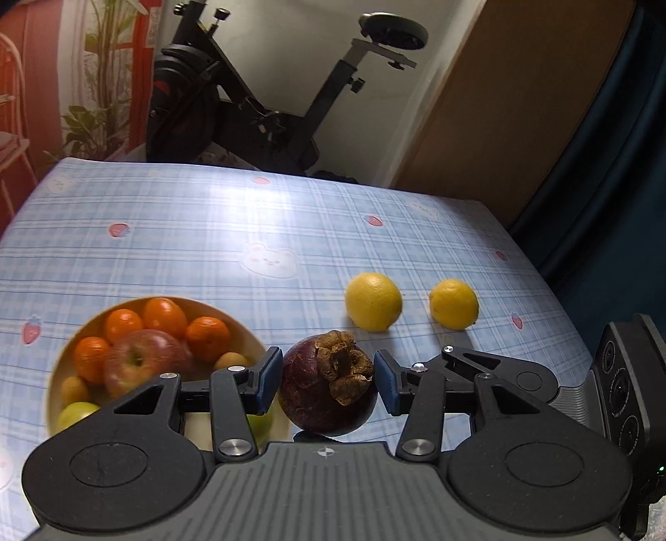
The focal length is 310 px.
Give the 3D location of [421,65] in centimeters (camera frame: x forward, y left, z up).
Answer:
(89.0, -34.0, 78.4)

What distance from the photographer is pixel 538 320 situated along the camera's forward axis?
17.05 inches

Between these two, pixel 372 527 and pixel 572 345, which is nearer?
pixel 372 527

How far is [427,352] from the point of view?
325 millimetres

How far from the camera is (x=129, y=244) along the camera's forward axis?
11.61 inches

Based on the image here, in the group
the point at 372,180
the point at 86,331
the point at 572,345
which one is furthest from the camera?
the point at 372,180

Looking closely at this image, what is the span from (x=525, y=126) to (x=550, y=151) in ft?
0.292

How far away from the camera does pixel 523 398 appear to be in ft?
0.244

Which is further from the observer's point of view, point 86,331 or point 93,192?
point 93,192

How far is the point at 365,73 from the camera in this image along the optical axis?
1.007 m

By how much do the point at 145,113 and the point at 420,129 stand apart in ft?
2.971

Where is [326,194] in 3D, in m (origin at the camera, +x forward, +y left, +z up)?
(0.471, 0.001, 0.136)

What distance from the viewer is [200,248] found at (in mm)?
323

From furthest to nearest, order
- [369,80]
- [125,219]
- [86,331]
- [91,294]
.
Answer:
[369,80], [125,219], [91,294], [86,331]

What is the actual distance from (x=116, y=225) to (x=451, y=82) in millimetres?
633

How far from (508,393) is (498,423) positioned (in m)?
0.022

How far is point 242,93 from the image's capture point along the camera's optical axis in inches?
34.24

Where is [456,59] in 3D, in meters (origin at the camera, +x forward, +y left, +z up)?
(0.462, -0.257, 0.441)

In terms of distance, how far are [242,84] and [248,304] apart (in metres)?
0.898

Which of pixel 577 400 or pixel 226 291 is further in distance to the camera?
pixel 226 291

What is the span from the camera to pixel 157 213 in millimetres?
338

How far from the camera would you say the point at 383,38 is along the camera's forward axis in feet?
2.210

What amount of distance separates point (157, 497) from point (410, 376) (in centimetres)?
9.4
